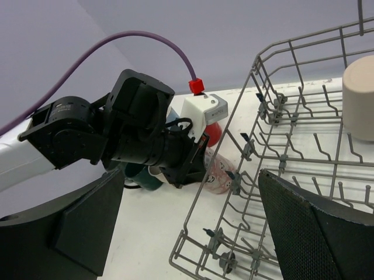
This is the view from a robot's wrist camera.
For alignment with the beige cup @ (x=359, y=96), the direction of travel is right.
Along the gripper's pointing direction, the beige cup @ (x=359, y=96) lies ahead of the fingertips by 16.3 cm.
